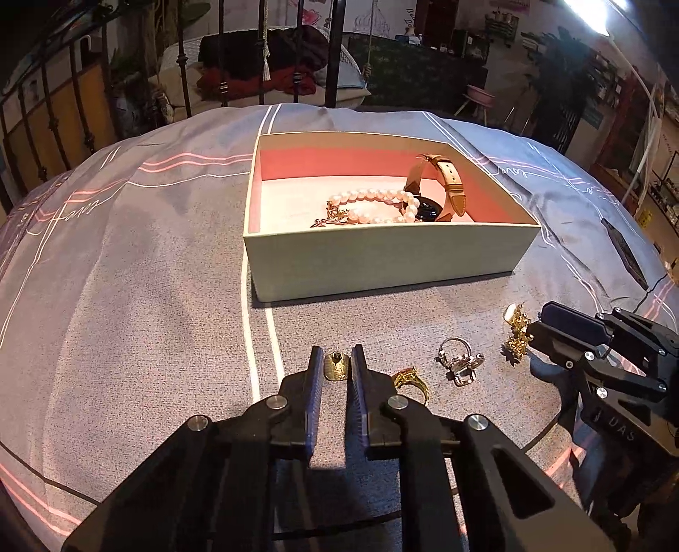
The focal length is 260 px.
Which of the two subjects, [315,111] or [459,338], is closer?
[459,338]

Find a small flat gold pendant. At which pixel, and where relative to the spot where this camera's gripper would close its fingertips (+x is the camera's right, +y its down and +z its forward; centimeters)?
(336,367), offset (-0.1, 0.4, -1.0)

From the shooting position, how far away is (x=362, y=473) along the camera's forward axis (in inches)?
3.55

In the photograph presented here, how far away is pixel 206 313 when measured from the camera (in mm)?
132

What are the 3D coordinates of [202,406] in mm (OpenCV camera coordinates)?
(-64, 56, 101)

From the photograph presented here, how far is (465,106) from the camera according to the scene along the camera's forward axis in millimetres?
2148

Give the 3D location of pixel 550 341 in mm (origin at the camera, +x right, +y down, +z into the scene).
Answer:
(129, 33, 118)

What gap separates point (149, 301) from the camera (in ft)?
0.428

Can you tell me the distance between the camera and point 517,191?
27.6 cm

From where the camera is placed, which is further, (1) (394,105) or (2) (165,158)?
(1) (394,105)

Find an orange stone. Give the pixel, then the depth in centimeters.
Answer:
(411, 379), 12.0 centimeters

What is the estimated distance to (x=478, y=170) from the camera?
0.198m

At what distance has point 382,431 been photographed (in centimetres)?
6.8

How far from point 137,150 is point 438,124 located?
51.3cm

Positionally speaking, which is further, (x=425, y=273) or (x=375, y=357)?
(x=425, y=273)

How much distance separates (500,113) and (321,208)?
3212mm

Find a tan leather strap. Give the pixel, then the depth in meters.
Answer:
(450, 187), 0.168 meters

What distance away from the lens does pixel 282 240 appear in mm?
113

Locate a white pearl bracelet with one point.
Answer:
[374, 208]

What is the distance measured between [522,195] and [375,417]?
344 millimetres

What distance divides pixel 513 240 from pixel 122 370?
0.256m
